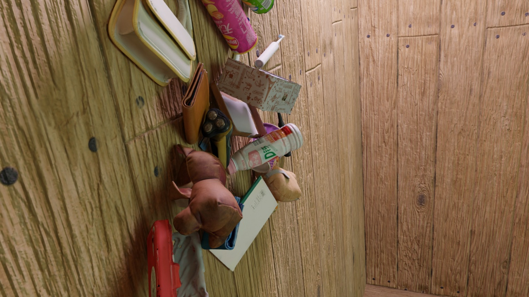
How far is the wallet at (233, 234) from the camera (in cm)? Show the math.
Opposite edges: (234, 196), (223, 249)
Real span ≈ 11.4 cm
Span in pixels = √((234 - 223)² + (249 - 196)²) = 54 px
Focal length ≈ 380 px
Distance from the camera = focal length · real span / span in pixels = 380 · 11.4 / 54 = 80.2 cm
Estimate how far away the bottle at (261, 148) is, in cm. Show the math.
Opposite edges: (228, 172), (301, 135)
Real span ≈ 19.8 cm
Span in pixels = √((301 - 228)² + (172 - 135)²) = 82 px
Distance from the camera = focal length · real span / span in pixels = 380 · 19.8 / 82 = 91.8 cm
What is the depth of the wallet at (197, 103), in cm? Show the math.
Opposite edges: (206, 71), (185, 137)
Real span ≈ 13.4 cm
Span in pixels = √((206 - 185)² + (137 - 71)²) = 69 px
Distance from the camera = focal length · real span / span in pixels = 380 · 13.4 / 69 = 73.8 cm
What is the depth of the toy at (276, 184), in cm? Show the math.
Opposite edges: (273, 167), (297, 199)
Real span ≈ 11.8 cm
Span in pixels = √((297 - 273)² + (199 - 167)²) = 40 px
Distance from the camera = focal length · real span / span in pixels = 380 · 11.8 / 40 = 112.1 cm
